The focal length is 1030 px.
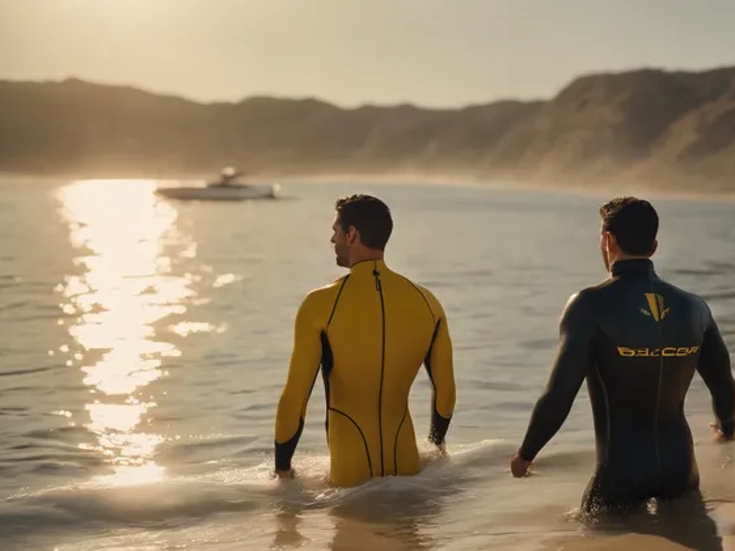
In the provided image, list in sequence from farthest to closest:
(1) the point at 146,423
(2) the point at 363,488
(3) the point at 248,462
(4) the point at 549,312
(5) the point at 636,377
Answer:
(4) the point at 549,312 > (1) the point at 146,423 > (3) the point at 248,462 > (2) the point at 363,488 > (5) the point at 636,377

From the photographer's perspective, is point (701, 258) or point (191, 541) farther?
point (701, 258)

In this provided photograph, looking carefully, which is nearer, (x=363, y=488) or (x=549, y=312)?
(x=363, y=488)

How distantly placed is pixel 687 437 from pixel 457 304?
17380mm

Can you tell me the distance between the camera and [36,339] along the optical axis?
54.9 ft

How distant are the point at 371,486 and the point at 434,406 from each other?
59 cm

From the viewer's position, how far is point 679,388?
4.55 meters

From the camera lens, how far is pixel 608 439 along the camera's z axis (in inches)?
180

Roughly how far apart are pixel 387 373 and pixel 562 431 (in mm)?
4204

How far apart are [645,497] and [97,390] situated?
863cm

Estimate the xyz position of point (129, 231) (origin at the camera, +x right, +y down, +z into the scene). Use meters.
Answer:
(-16.19, -3.03, 70.34)

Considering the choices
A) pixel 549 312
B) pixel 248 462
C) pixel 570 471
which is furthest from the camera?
pixel 549 312

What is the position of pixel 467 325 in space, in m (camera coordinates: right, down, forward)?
(1.77, 0.89, 18.25)

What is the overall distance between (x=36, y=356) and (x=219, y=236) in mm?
44447

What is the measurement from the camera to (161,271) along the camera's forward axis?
34533mm

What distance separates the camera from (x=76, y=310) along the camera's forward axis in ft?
70.5

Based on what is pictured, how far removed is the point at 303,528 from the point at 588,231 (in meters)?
57.8

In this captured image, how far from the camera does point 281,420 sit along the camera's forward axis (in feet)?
18.2

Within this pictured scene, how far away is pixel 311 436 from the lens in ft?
31.3

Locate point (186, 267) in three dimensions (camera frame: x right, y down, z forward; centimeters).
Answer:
(-627, -27, 3589)

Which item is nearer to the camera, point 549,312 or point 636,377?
point 636,377

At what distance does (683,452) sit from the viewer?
463 cm

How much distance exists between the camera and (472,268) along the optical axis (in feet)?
106
